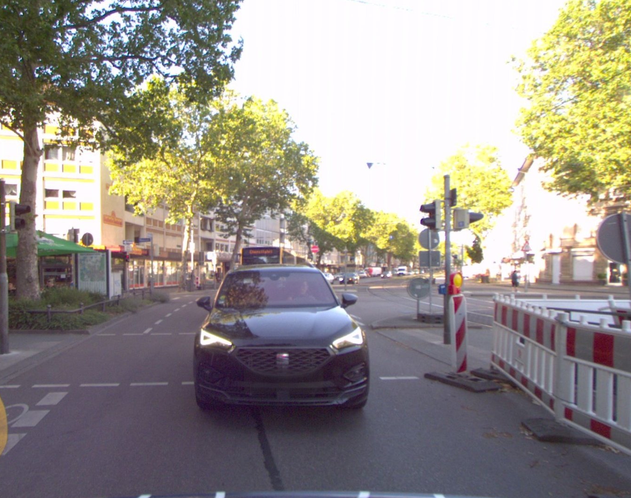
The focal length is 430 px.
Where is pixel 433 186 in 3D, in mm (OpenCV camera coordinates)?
(14938, -8392, 64955)

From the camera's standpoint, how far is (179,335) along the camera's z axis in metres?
10.4

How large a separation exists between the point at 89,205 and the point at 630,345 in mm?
32946

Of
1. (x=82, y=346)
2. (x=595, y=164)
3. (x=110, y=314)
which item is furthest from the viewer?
(x=595, y=164)

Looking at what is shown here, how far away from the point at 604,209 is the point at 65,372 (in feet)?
167

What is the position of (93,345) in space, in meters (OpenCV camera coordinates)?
(-5.18, 2.21, 8.84)

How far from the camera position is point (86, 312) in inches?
442

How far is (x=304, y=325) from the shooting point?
4759mm

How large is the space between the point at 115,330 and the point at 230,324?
25.3ft

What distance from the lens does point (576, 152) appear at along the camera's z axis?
32596 millimetres

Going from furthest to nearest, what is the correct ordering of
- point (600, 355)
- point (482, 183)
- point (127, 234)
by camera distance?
point (482, 183) → point (127, 234) → point (600, 355)

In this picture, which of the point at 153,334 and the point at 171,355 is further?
the point at 153,334

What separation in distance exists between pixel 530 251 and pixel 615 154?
6.93 meters

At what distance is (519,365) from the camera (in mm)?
5396

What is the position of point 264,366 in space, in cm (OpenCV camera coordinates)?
(-50, 106, 375)

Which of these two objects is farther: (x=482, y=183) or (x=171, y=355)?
(x=482, y=183)

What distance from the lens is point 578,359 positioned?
13.4 ft

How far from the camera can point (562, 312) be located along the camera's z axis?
659cm

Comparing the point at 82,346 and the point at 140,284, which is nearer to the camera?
the point at 82,346

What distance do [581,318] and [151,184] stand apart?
25.6 metres

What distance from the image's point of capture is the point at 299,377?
4.02 m

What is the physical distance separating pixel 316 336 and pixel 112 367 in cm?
454

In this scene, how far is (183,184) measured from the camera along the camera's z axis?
3301 cm
